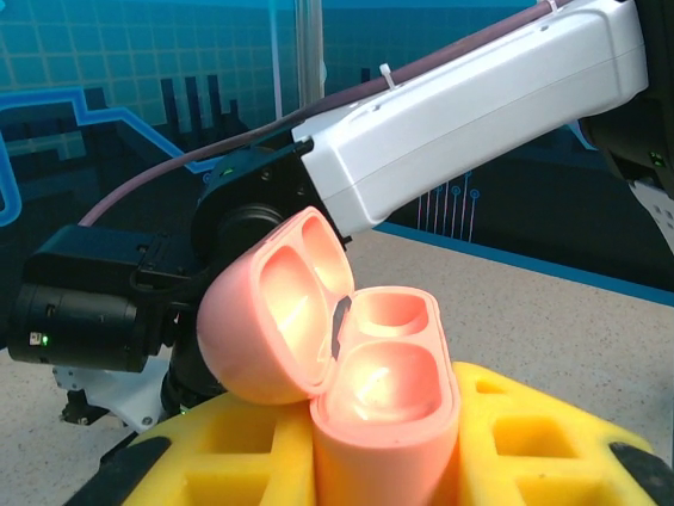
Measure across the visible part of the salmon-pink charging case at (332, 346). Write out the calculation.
Physical span ≈ 4.0 cm
Endpoints: (252, 250), (443, 479)
Apparent span = sqrt((443 - 252)^2 + (479 - 250)^2) = 298 px
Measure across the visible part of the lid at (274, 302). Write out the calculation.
Physical span ≈ 2.1 cm
Endpoints: (240, 258), (328, 372)
Apparent span = sqrt((328 - 240)^2 + (372 - 258)^2) = 144 px
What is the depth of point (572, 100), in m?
0.235
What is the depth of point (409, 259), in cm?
80.1
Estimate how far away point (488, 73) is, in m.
0.223
